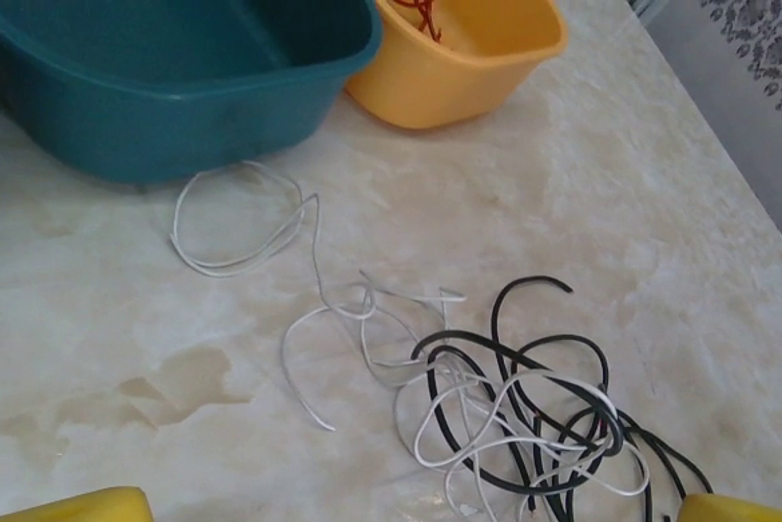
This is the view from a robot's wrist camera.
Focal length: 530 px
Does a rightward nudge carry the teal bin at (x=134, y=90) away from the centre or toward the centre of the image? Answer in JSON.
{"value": "toward the centre"}

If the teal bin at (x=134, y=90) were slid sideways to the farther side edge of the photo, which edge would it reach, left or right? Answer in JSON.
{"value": "right"}

